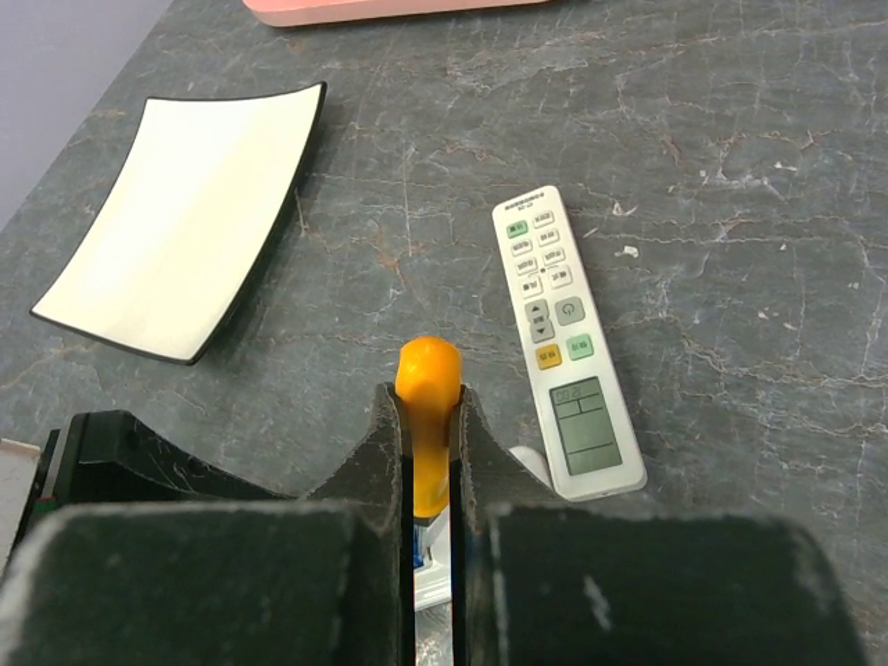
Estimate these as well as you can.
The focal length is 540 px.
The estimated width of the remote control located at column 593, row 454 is 35 millimetres.
